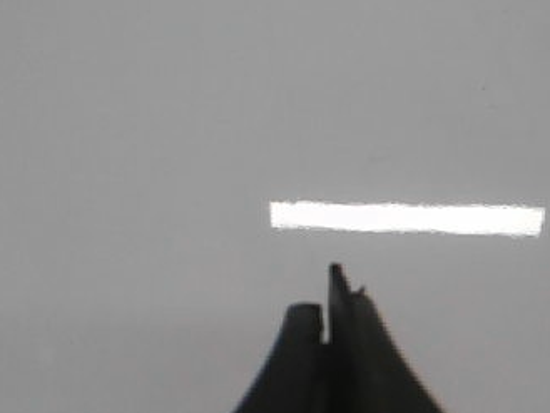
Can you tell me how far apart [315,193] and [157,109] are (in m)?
0.07

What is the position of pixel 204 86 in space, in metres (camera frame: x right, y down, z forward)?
(-0.029, -0.050, 0.337)

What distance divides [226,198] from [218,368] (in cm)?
6.8

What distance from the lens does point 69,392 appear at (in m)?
0.34

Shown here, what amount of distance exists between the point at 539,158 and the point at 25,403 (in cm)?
22.8

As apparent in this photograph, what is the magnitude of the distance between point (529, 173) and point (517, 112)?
0.081 feet

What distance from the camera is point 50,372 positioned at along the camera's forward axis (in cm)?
34.4

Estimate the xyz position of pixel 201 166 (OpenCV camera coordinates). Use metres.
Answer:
(-0.030, -0.017, 0.338)

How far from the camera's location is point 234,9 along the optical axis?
336 mm

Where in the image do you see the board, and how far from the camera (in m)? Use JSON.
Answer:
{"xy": [42, 7], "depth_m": 0.343}

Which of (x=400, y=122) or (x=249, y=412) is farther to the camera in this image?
(x=400, y=122)

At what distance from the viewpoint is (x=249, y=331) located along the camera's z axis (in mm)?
334

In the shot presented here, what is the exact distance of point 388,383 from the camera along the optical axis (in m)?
0.09

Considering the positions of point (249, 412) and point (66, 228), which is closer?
point (249, 412)

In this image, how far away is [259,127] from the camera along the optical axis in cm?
33.5

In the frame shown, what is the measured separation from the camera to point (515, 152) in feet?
1.06

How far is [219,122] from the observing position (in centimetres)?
33.7
